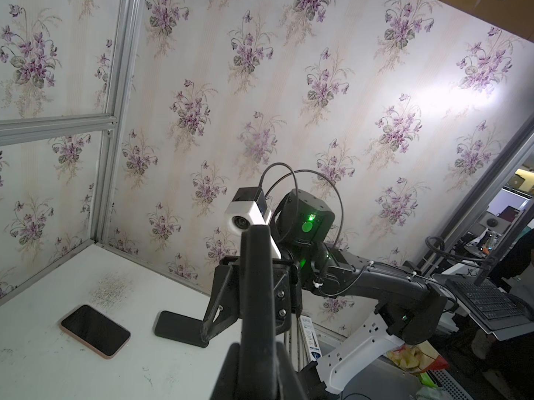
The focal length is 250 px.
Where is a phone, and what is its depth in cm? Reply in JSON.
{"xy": [86, 324], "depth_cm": 60.3}
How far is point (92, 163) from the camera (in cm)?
75.5
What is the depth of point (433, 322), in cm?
47.1
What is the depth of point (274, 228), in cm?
37.6
